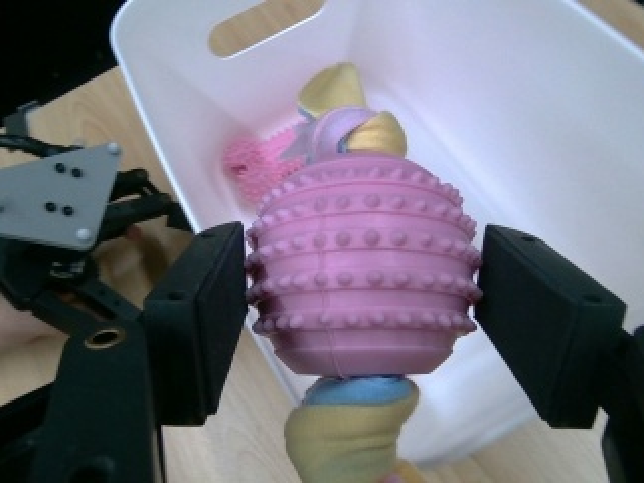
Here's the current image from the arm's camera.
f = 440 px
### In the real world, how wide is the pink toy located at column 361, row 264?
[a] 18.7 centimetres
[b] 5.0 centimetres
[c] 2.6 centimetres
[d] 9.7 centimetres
b

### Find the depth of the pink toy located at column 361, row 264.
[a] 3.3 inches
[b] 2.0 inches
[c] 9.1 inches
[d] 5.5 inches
a

